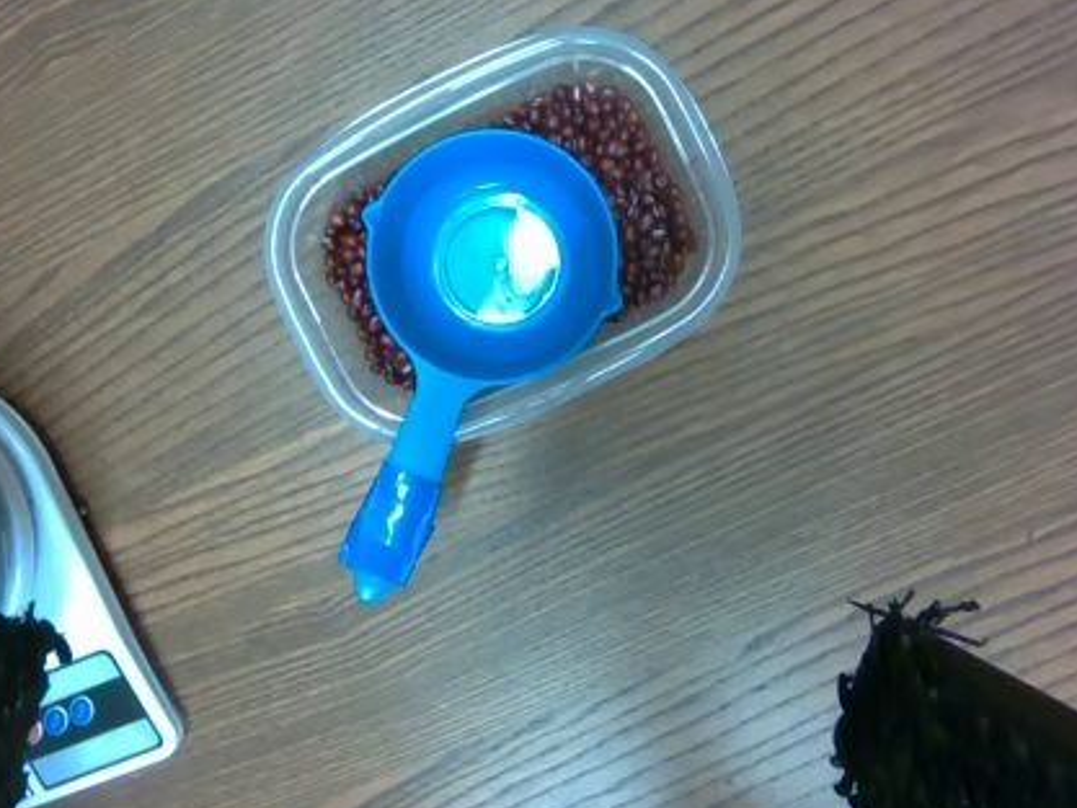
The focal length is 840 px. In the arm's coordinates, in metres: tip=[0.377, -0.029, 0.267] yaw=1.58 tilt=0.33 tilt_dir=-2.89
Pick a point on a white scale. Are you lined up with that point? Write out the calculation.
White scale: at (109, 718)
Spot straight below the gripper: (502, 390)
Gap right in the picture: about -0.182 m
Gap up in the picture: about -0.168 m
Picture right, in the arm's axes = (cos(yaw), sin(yaw)) = (cos(1.58), sin(1.58)) = (-0.009, 1.000)
Picture up, in the arm's axes = (-sin(yaw), cos(yaw)) = (-1.000, -0.009)
Move = gap right * picture right + gap up * picture up = -0.182 * (-0.009, 1.000) + (-0.168) * (-1.000, -0.009) = (0.170, -0.180) m
Goal = tip + move = (0.377, -0.029) + (0.170, -0.180) = (0.547, -0.209) m
Length of the move = sqrt(0.170^2 + (-0.180)^2) = 0.248 m
Lined up (within 0.02 m)? 0.248 >= 0.02, so no
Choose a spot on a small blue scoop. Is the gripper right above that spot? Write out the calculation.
Small blue scoop: at (489, 223)
Spot straight below the gripper: (502, 390)
Gap right in the picture: about -0.006 m
Gap up in the picture: about 0.058 m
Picture right, in the arm's axes = (cos(yaw), sin(yaw)) = (cos(1.58), sin(1.58)) = (-0.009, 1.000)
Picture up, in the arm's axes = (-sin(yaw), cos(yaw)) = (-1.000, -0.009)
Move = gap right * picture right + gap up * picture up = -0.006 * (-0.009, 1.000) + 0.058 * (-1.000, -0.009) = (-0.058, -0.007) m
Goal = tip + move = (0.377, -0.029) + (-0.058, -0.007) = (0.319, -0.036) m
Length of the move = sqrt((-0.058)^2 + (-0.007)^2) = 0.058 m
Lined up (within 0.02 m)? 0.058 >= 0.02, so no
